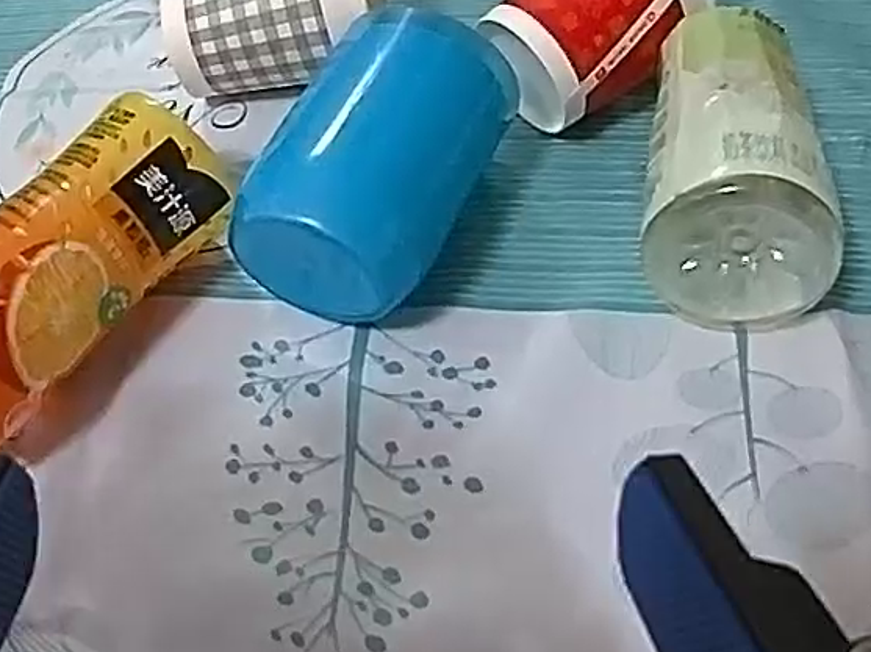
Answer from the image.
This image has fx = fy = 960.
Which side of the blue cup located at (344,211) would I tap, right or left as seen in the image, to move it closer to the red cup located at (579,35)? Left.
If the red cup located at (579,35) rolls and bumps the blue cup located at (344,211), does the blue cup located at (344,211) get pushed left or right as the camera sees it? Left.
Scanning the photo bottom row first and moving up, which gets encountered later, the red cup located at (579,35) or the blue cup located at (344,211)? The red cup.
